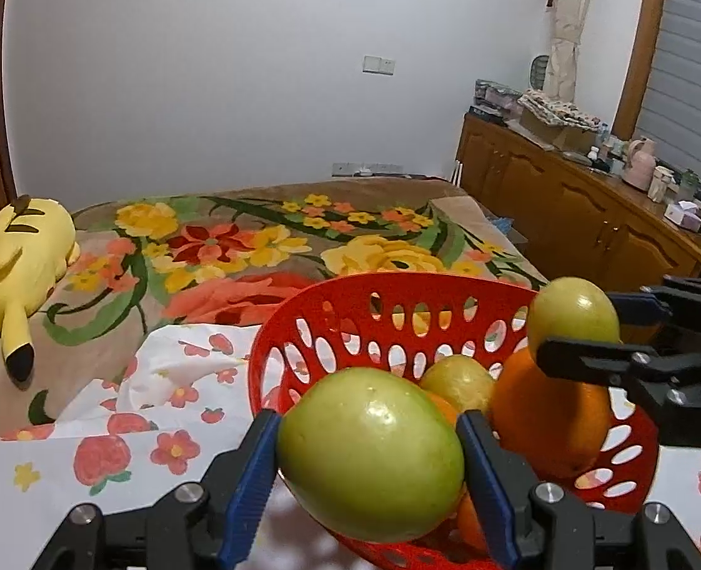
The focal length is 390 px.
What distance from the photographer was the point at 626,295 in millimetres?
167

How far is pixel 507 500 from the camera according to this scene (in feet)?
0.229

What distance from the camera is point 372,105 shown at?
6.213 ft

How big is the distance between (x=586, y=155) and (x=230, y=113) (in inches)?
67.23

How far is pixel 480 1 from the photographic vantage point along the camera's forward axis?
5.309 ft

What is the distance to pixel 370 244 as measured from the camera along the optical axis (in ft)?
3.476

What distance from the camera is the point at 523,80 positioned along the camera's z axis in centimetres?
198.5

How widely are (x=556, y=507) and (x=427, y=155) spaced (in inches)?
90.94

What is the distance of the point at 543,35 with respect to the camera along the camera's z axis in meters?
1.777

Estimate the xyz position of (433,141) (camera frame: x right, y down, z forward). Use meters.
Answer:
(0.482, -0.858, 2.134)

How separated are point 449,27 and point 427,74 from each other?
1.019ft

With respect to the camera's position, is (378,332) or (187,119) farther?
(187,119)

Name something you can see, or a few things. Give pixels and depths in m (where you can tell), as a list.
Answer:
- yellow-green fruit [458, 382]: 0.243 m
- white flowered cloth [83, 465]: 0.201 m
- floral blanket [227, 240]: 0.986 m
- wooden cabinet [564, 209]: 1.472 m
- yellow plush toy [17, 272]
- big green fruit [370, 465]: 0.083 m

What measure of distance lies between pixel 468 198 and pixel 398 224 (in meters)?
0.400

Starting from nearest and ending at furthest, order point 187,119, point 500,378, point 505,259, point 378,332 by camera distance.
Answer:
point 500,378 < point 378,332 < point 505,259 < point 187,119

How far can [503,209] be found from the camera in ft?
6.134

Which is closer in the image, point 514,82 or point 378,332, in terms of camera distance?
point 378,332

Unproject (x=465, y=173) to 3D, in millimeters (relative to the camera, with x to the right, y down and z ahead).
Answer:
(673, -672, 2146)
